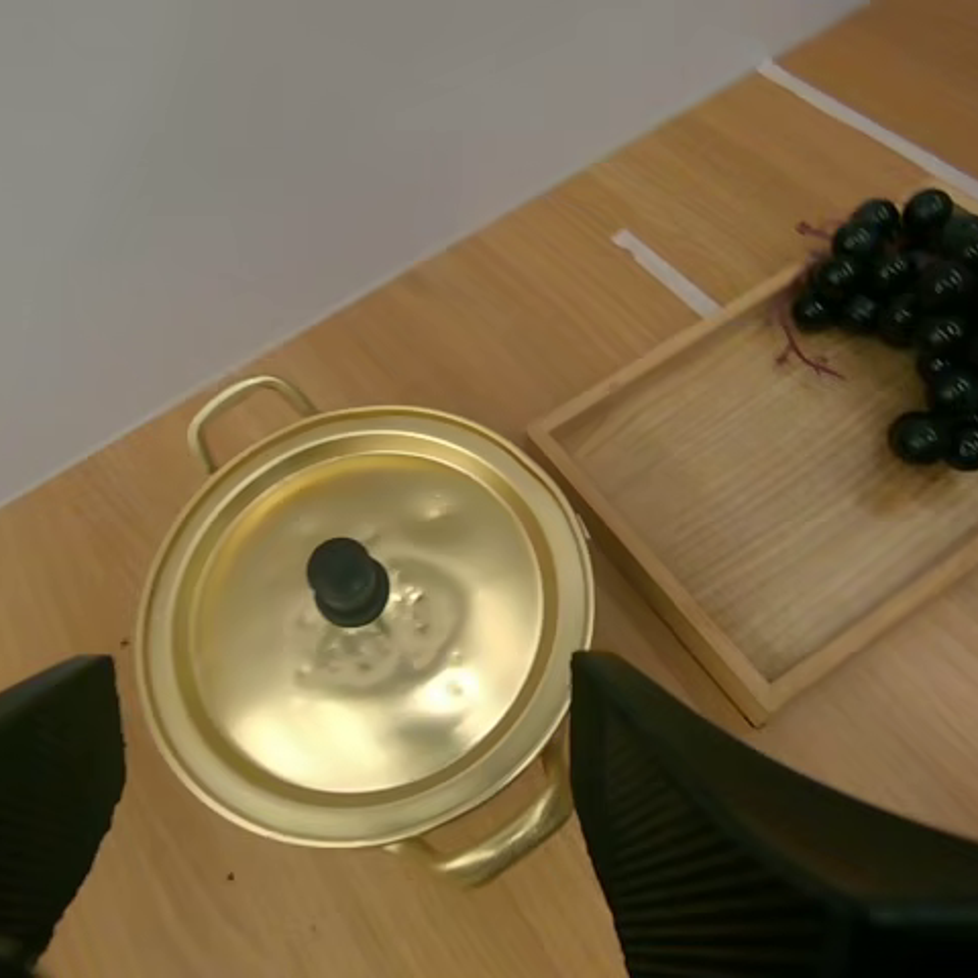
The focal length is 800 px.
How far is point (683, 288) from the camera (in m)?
0.43
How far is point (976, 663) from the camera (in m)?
0.31
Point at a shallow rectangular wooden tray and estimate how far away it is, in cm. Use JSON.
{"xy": [736, 479], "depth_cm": 36.1}
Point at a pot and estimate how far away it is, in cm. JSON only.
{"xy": [365, 616], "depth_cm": 27.8}
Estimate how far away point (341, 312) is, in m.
0.46
